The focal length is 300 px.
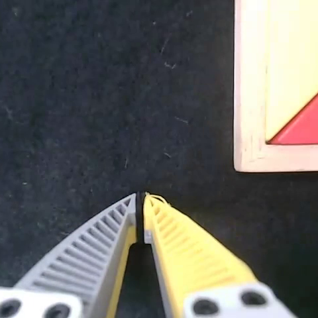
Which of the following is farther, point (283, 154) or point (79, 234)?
point (283, 154)

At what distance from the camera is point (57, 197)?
0.136 m

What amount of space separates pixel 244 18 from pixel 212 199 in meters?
0.077

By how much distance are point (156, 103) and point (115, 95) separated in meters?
0.018

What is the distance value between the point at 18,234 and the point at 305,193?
0.424ft

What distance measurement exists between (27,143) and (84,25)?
57 mm

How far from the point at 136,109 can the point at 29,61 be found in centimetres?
5.0

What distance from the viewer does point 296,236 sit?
135mm

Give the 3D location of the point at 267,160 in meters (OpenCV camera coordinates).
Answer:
(0.046, 0.001, 0.129)

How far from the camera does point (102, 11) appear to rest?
12.7cm

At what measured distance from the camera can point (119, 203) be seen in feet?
0.391

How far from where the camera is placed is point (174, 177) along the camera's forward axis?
5.27 inches

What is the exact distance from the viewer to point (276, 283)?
0.138m

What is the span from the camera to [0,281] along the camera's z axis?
0.461 feet

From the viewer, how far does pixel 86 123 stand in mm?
132

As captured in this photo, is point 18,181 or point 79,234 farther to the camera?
point 18,181

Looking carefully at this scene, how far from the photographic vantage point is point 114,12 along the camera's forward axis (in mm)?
127

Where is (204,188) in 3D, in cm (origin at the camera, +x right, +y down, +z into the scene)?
(2.0, 1.3, 13.4)

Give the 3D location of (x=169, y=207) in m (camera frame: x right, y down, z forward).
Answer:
(0.004, 0.019, 0.120)

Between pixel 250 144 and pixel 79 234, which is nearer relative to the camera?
pixel 79 234

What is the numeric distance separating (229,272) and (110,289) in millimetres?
36
